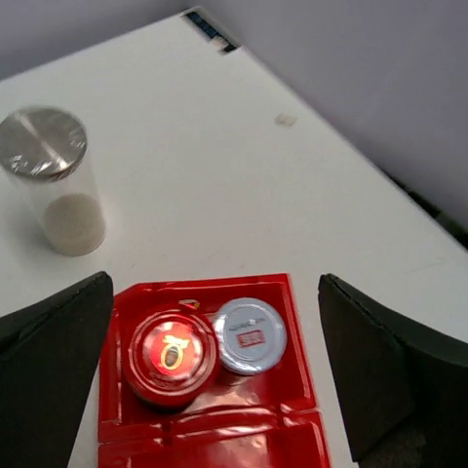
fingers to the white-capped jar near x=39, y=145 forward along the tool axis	16 cm
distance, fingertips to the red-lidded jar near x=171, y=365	12 cm
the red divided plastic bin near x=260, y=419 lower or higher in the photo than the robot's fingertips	lower
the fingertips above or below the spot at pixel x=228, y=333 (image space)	above
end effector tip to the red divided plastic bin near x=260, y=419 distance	20 cm
